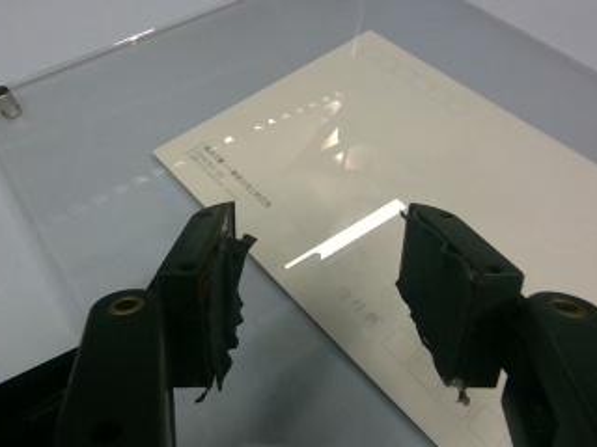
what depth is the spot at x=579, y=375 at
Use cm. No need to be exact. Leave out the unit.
6
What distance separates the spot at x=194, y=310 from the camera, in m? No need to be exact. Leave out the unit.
0.07
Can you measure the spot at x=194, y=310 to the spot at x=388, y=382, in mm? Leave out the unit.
73
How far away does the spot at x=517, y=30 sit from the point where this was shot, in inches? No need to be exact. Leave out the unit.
9
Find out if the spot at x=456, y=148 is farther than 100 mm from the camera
yep
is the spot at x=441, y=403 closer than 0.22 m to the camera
yep
